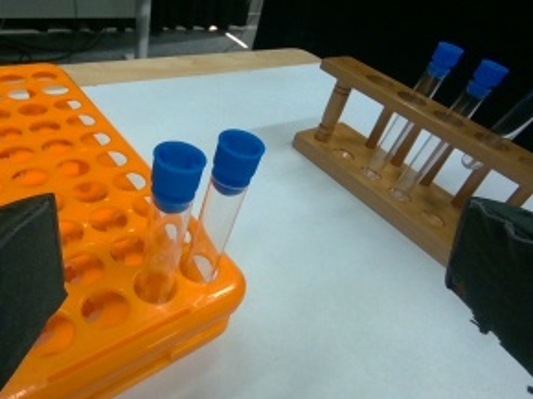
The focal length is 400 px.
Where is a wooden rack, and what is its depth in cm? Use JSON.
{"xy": [331, 144], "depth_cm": 35.9}
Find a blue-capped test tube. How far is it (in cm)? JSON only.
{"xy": [239, 153], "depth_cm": 13.6}
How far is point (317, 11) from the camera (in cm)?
131.5
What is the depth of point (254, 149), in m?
0.138
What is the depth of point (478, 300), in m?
0.078
